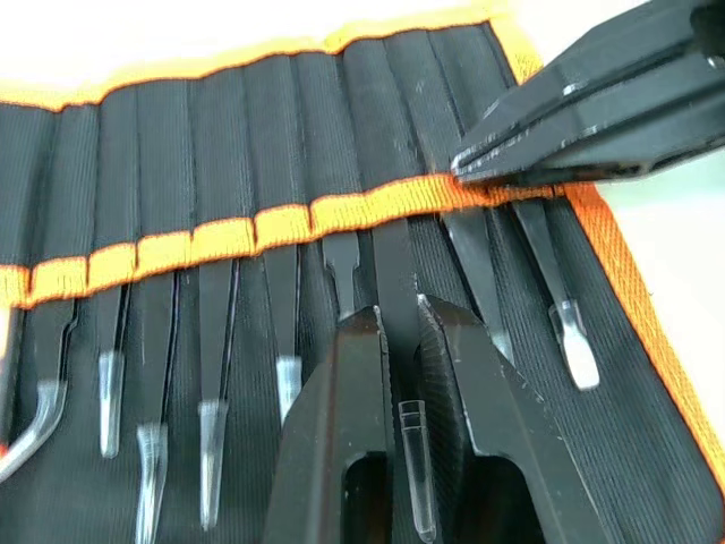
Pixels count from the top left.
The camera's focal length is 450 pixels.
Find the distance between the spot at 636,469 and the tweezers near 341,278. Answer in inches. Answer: 3.0
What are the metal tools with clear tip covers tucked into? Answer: A black fabric roll with orange trim
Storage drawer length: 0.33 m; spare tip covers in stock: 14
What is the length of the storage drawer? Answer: The storage drawer is 0.33 m long.
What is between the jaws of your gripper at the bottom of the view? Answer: A dark, slim tweezer-like tool with a clear cover on its tip is between the jaws.
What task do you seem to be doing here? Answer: Handling a tool in a tool roll
